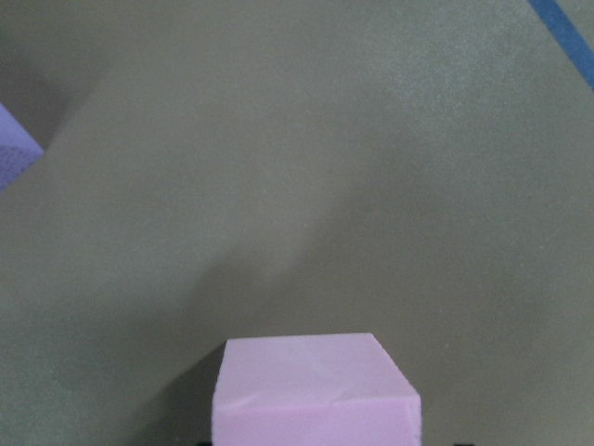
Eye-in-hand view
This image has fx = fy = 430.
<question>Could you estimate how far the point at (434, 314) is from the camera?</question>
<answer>around 18.8 centimetres</answer>
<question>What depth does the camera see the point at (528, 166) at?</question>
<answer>around 18.6 centimetres</answer>
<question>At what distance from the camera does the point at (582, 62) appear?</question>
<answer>around 18.4 centimetres</answer>
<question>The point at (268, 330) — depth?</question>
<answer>around 18.4 centimetres</answer>
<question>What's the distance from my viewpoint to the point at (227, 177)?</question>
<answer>around 17.8 centimetres</answer>
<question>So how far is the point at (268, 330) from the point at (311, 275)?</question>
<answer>around 3.0 centimetres</answer>
